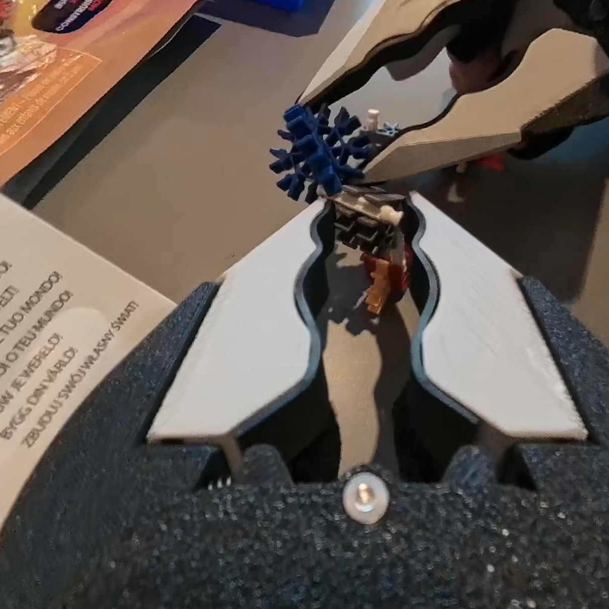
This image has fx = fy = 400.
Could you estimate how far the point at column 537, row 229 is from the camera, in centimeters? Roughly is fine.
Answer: Approximately 21 cm.
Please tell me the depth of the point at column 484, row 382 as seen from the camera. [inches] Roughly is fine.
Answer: Roughly 3 in from the viewpoint.
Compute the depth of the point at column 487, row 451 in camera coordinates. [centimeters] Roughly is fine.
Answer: Maybe 6 cm.
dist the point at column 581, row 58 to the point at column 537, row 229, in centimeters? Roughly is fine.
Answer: Somewhere around 11 cm.
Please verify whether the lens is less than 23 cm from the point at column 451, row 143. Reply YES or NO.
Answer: YES
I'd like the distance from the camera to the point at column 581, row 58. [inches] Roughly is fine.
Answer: 5 in from the camera.
